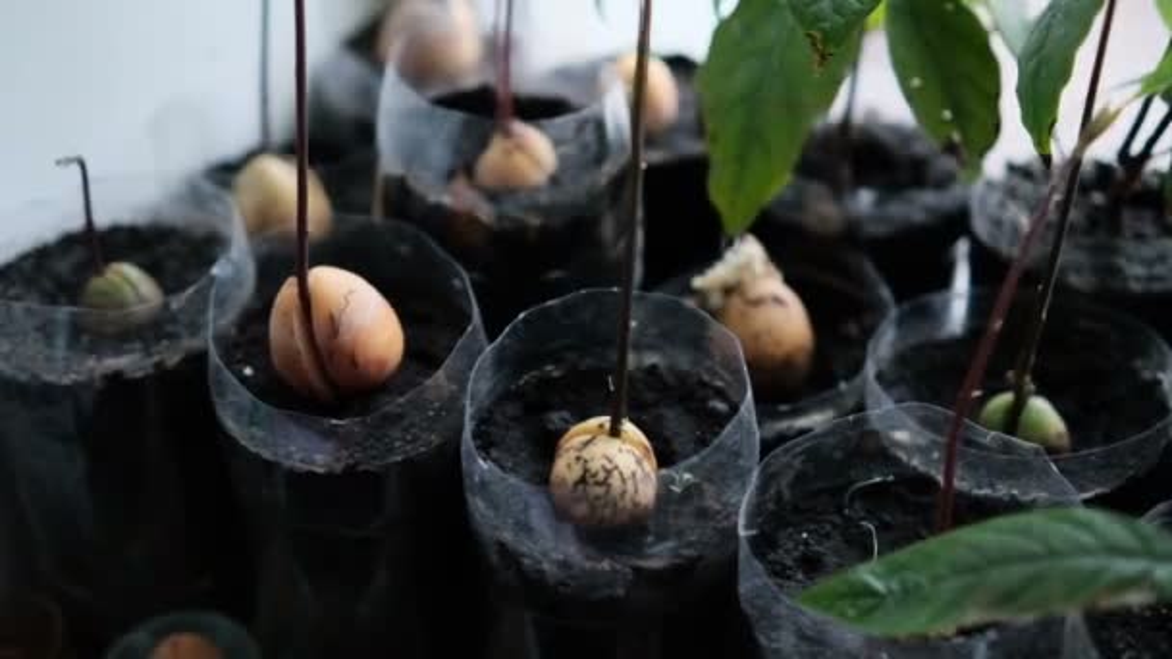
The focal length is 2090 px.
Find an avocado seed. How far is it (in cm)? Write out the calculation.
Position in the image: (760, 316)
Edges: (727, 253), (797, 386)
Size in pixels = √((797 - 727)² + (386 - 253)²) = 150 px
Actual size ≈ 5.7 cm
Distance from the camera = focal length · actual size / size in pixels = 2090 · 5.7 / 150 = 79.4 cm
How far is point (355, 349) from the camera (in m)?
0.704
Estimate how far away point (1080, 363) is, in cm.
78.6
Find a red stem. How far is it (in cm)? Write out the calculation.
Position in the image: (987, 351)
Edges: (937, 528), (1068, 162)
Size in pixels = √((1068 - 937)² + (528 - 162)²) = 389 px
Actual size ≈ 11.4 cm
Distance from the camera = focal length · actual size / size in pixels = 2090 · 11.4 / 389 = 61.2 cm
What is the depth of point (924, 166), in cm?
92.7
